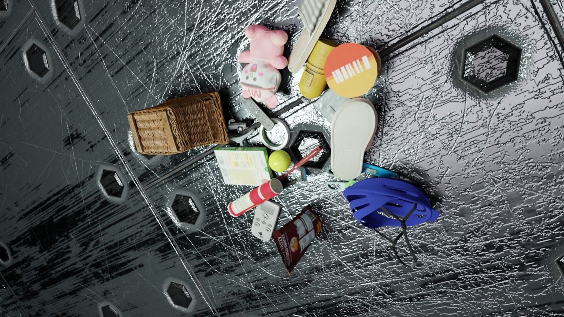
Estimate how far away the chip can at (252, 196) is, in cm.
126.1
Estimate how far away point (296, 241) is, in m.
1.13
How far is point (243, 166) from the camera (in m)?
1.23
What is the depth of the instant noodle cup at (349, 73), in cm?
97.5
